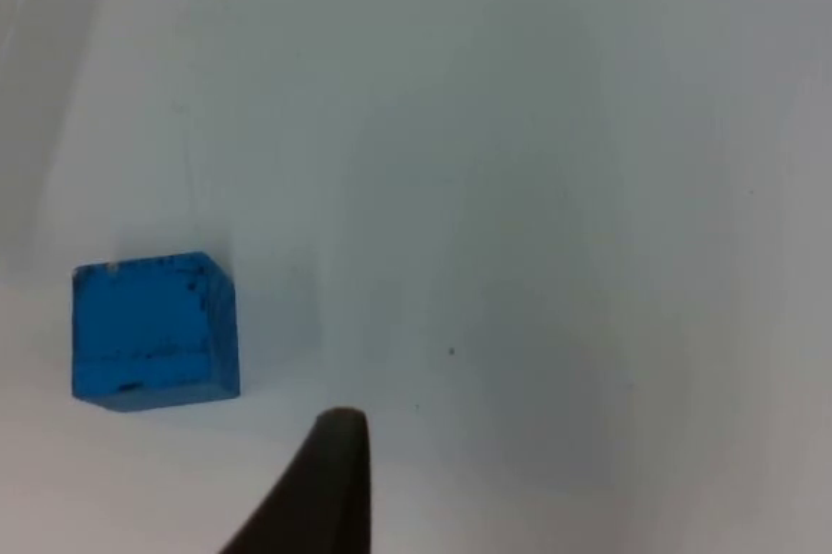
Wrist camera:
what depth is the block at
Estimated at 12.6 inches.

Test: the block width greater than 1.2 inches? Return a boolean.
True

